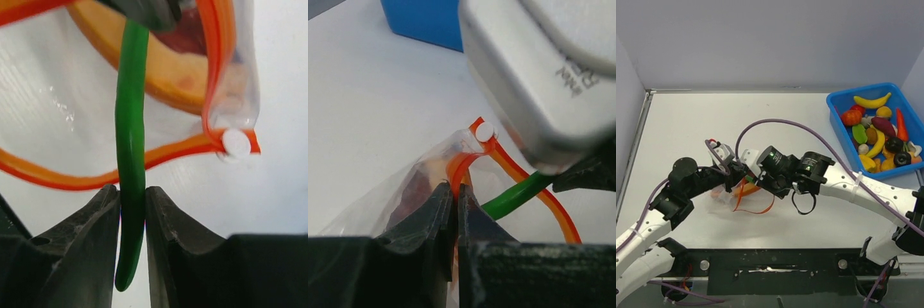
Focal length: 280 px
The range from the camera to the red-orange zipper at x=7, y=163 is 29.2 centimeters.
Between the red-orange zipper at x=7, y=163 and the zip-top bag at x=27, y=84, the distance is 8.9 centimeters.
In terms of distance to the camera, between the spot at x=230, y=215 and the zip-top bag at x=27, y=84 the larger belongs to the spot at x=230, y=215.
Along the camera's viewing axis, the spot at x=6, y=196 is 30.4 centimeters out.
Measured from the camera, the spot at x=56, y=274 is 4.7 centimeters away.
